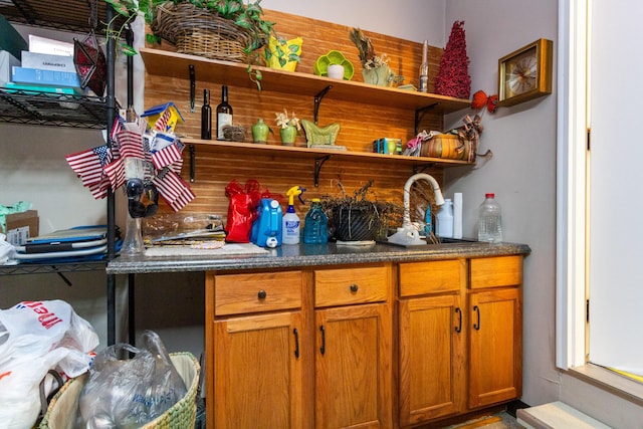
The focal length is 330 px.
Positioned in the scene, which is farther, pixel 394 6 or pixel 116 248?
pixel 394 6

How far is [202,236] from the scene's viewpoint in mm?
1632

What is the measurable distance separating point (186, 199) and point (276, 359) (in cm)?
81

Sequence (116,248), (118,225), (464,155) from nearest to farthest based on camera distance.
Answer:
1. (116,248)
2. (118,225)
3. (464,155)

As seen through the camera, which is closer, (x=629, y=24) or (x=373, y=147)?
(x=629, y=24)

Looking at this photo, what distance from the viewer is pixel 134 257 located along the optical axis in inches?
50.6

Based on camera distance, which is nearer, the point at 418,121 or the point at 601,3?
the point at 601,3

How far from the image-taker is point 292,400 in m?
1.34

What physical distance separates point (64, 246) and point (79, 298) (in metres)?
0.54

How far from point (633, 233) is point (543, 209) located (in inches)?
14.6

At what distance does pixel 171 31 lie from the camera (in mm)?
1546

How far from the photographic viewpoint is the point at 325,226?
191 centimetres

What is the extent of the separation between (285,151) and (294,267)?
74 cm

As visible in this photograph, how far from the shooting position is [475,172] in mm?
2154

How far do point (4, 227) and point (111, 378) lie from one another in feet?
2.63

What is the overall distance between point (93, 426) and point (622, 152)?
225cm

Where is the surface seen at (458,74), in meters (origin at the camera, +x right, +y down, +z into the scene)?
(0.87, -0.88, 2.10)

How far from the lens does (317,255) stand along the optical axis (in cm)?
140

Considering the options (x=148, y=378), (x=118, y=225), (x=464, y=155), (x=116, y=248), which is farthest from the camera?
(x=464, y=155)

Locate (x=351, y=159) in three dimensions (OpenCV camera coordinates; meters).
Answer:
(0.19, -0.35, 2.12)

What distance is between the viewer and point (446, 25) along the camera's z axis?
7.92ft

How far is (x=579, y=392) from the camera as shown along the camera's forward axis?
1.55 meters

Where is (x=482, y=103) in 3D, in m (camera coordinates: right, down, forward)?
(0.99, -0.68, 2.03)
